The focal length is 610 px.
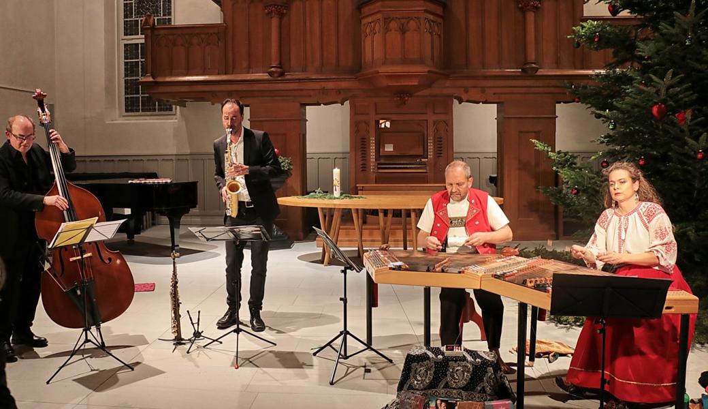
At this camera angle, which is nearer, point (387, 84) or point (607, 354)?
point (607, 354)

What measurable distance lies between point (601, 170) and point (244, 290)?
12.7 ft

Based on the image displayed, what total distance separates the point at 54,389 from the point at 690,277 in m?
4.71

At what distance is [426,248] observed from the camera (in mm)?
3953

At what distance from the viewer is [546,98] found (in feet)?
32.6

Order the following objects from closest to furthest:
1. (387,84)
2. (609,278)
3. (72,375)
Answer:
(609,278), (72,375), (387,84)

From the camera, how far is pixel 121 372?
13.0ft

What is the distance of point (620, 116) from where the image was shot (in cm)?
500

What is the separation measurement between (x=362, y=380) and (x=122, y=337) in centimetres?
210

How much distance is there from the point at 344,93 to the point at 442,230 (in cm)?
650

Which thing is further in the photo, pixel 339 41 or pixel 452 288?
pixel 339 41

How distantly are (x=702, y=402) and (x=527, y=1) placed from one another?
25.7 feet

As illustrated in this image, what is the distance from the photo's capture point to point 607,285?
271 centimetres

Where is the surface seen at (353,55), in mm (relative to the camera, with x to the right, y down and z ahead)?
(-6, -2456, 10047)

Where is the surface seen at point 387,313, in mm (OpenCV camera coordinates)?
(308, 991, 5555)

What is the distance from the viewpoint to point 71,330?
4980 millimetres

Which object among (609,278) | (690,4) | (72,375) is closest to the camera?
(609,278)

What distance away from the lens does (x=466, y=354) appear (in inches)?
126

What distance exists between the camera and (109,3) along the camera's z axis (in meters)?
13.7

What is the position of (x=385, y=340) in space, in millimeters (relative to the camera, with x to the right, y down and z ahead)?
(244, 1048, 4695)

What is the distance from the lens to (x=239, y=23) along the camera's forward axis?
1028 cm

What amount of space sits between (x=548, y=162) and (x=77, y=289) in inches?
310

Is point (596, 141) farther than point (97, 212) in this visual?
Yes
